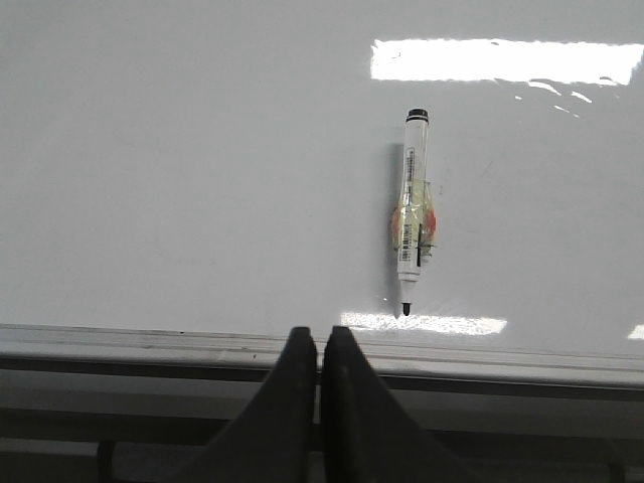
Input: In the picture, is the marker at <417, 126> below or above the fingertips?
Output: above
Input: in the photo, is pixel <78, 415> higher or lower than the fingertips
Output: lower
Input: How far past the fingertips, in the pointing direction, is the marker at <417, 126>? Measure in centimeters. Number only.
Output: 23.5
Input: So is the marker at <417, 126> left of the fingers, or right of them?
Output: right
